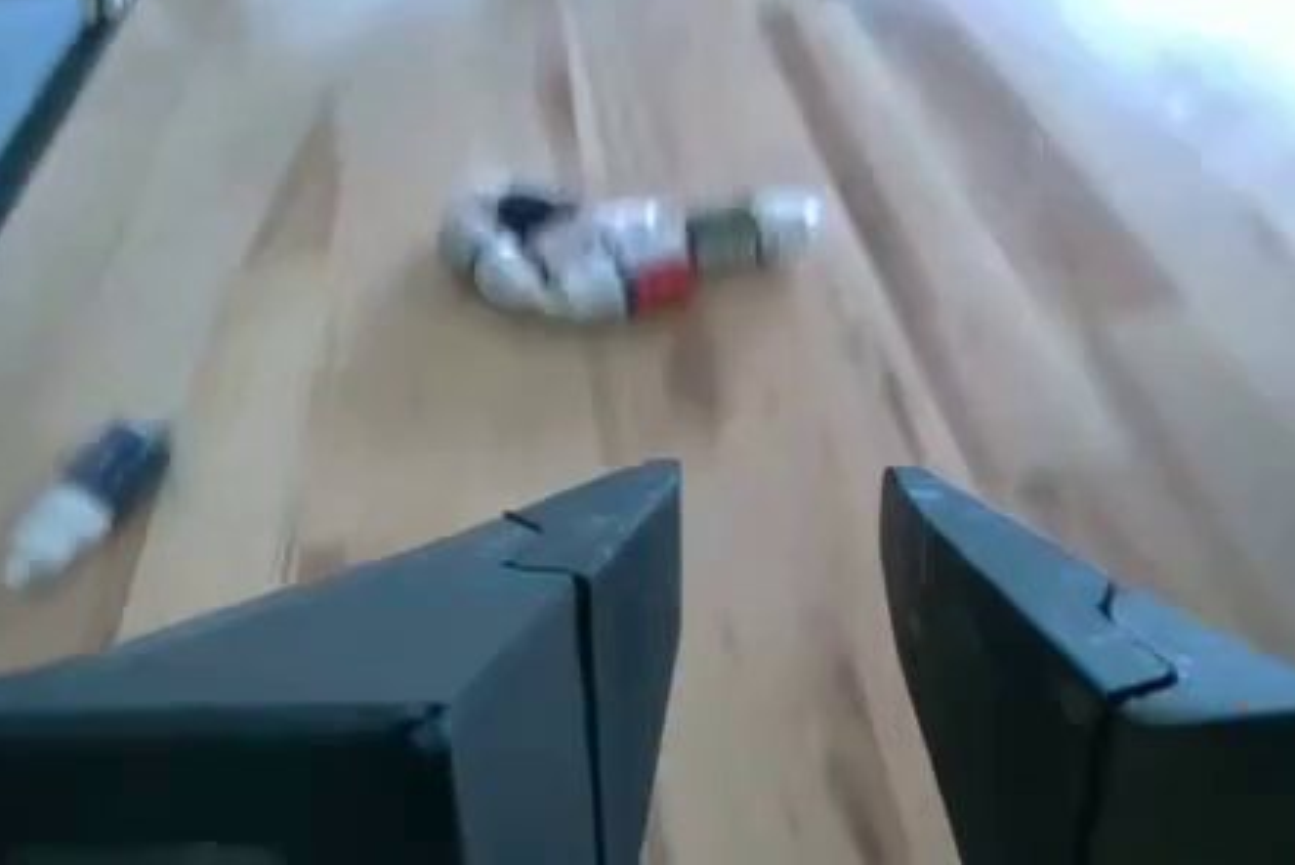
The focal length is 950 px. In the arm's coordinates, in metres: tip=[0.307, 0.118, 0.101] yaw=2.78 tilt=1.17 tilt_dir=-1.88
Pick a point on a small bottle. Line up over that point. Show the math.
Small bottle: at (109, 482)
Spot straight below the gripper: (839, 860)
Error right in the picture ≈ -0.187 m
Error up in the picture ≈ 0.093 m
Picture right, in the arm's axes = (cos(yaw), sin(yaw)) = (cos(2.78), sin(2.78)) = (-0.935, 0.354)
Picture up, in the arm's axes = (-sin(yaw), cos(yaw)) = (-0.354, -0.935)
Move = error right × picture right + error up × picture up = -0.187 × (-0.935, 0.354) + 0.093 × (-0.354, -0.935) = (0.142, -0.153) m
Target = tip + move = (0.307, 0.118) + (0.142, -0.153) = (0.449, -0.035) m
Distance to move = √(0.142² + (-0.153)²) = 0.209 m
Already lined up (within 0.02 m)? 0.209 ≥ 0.02, so no
